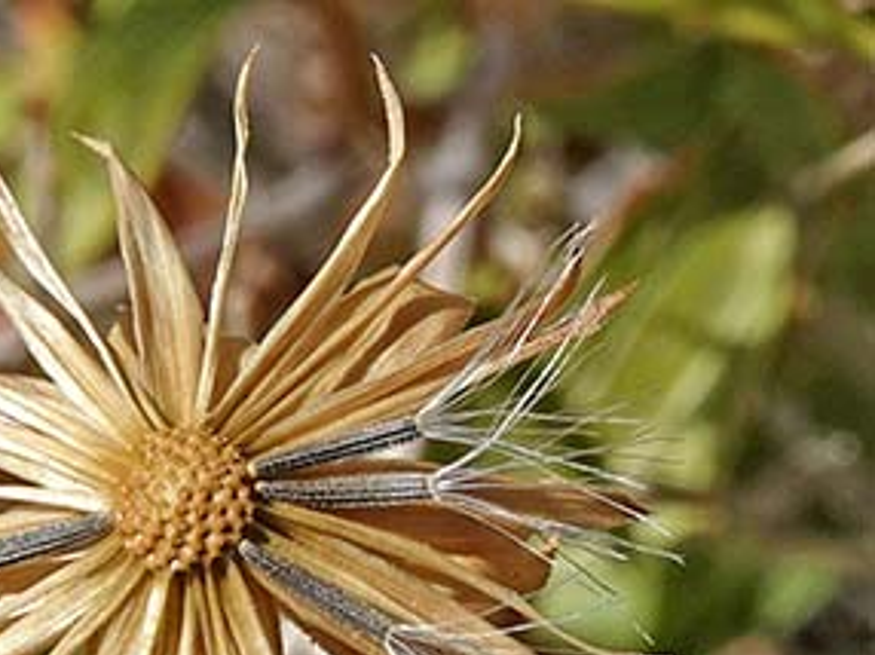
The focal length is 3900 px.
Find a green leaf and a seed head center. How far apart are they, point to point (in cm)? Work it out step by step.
Green leaf: at (696, 335), depth: about 15.2 cm
Seed head center: at (182, 500), depth: about 10.7 cm
Gap in the image plane: about 2.1 cm
Depth gap = 15.2 - 10.7 = 4.5 cm
Total distance = sqrt(gap in the image plane^2 + depth gap^2) = sqrt(2.1^2 + 4.5^2) = 5.0 cm
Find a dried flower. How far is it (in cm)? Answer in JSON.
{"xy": [237, 543], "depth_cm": 10.7}
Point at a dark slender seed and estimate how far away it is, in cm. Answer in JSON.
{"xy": [350, 491], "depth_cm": 10.7}
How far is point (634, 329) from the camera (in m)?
0.150
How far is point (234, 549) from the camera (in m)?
0.107
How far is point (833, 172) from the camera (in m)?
0.148
